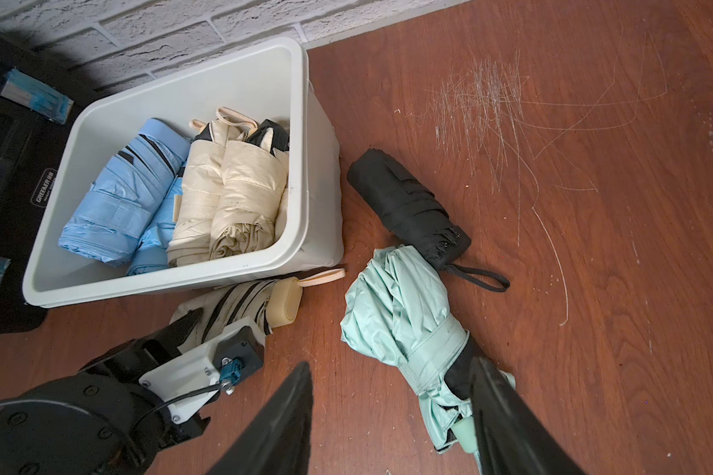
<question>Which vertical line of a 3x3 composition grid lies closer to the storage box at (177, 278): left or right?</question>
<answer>Left.</answer>
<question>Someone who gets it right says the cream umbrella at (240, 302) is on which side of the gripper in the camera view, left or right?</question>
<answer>Left.</answer>
